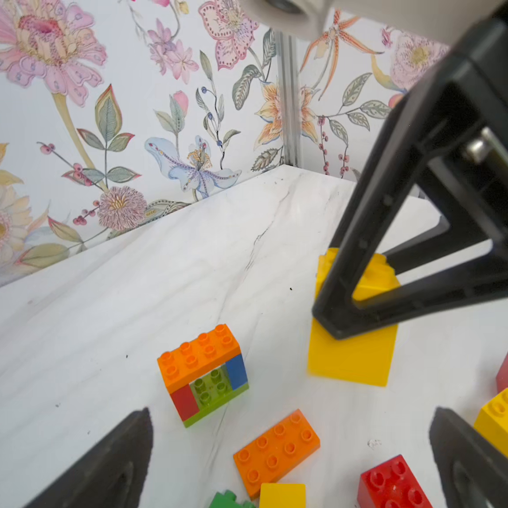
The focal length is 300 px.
Measured at the fingertips, my distance to the green brick near [212, 390] is 191 millimeters.
Measured at the fingertips, my distance to the blue brick near [236, 370] is 184 millimeters.
Measured at the fingertips, my distance to the orange lego brick near [265, 460] is 164 millimeters.
